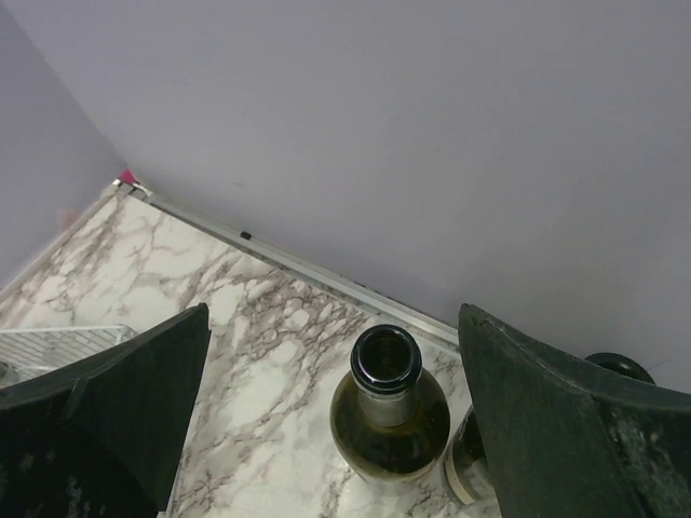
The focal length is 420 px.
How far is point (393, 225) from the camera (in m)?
0.417
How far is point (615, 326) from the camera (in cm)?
36.7
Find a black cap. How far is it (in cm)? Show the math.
Location: (384, 356)
Edge pixels: (386, 324), (386, 394)
Span in pixels = 394 - 324 = 70 px
True span ≈ 2.7 cm
Distance = focal length · true span / span in pixels = 420 · 2.7 / 70 = 16.2 cm
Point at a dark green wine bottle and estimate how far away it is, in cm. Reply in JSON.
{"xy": [390, 410], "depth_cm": 18.9}
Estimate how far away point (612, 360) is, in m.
0.154
